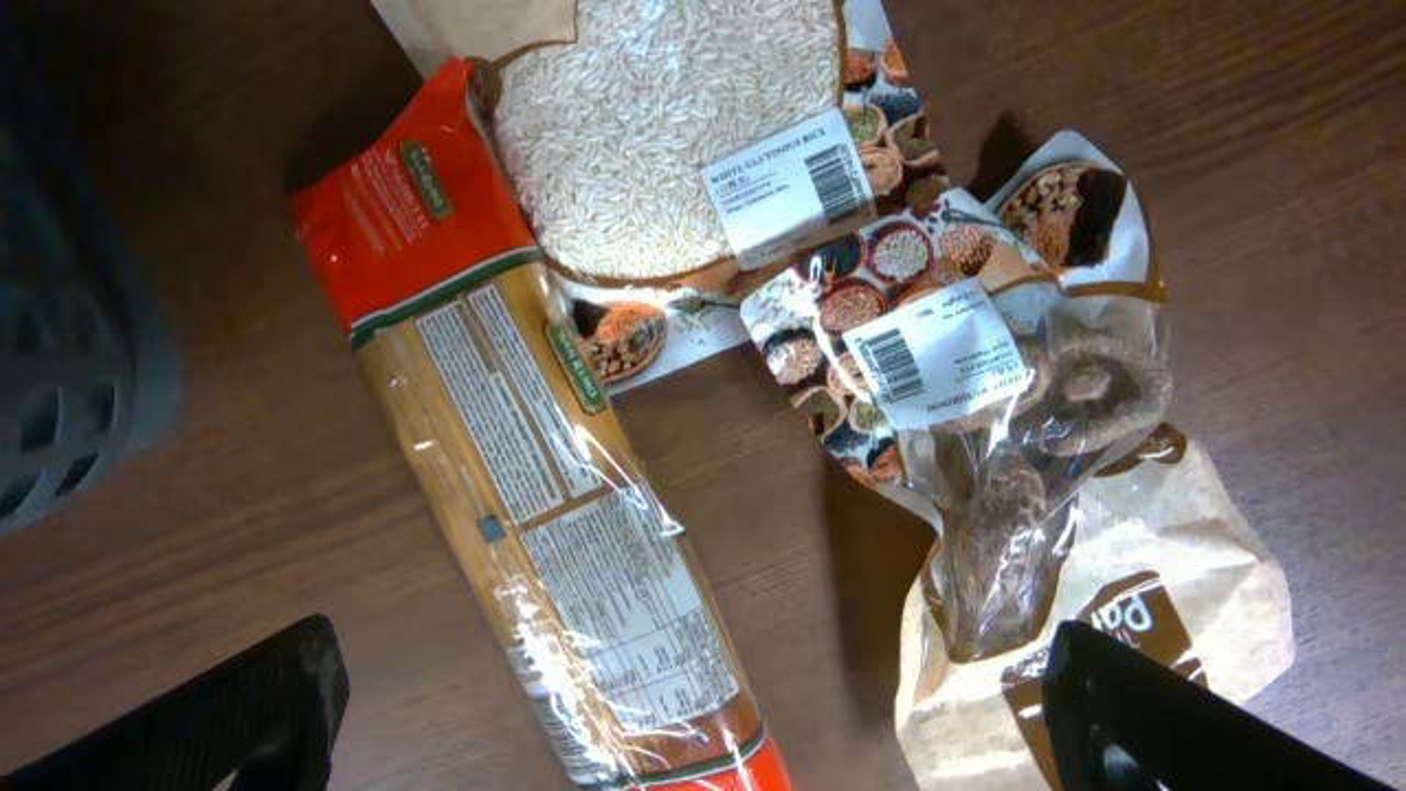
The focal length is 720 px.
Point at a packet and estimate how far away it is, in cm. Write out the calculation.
Position in the image: (567, 541)
Edge pixels: (434, 508), (618, 424)
Size in pixels = sqrt((618 - 434)^2 + (508 - 424)^2) = 202 px
True size: about 7.1 cm
Depth = focal length * true size / size in pixels = 720 * 7.1 / 202 = 25.3 cm
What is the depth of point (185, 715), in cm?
6.7
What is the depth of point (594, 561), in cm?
23.6
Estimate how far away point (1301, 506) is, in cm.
27.1
